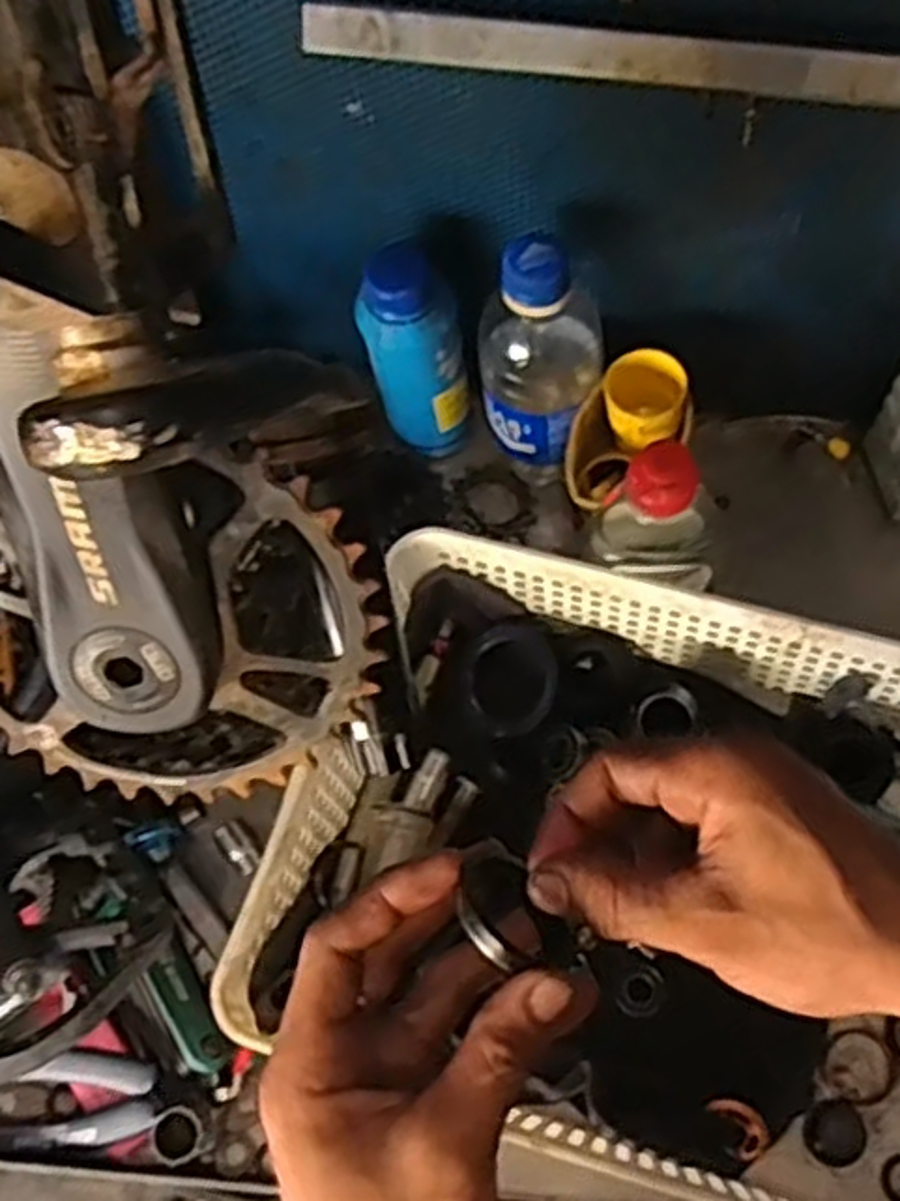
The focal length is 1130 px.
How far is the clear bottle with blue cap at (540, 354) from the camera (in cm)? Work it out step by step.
Edge pixels: (531, 231), (549, 474)
True size ≈ 12.3 cm
Size in pixels = √((549 − 531)² + (474 − 231)²) = 244 px
Distance = focal length × true size ÷ size in pixels = 1130 × 12.3 ÷ 244 = 57.0 cm
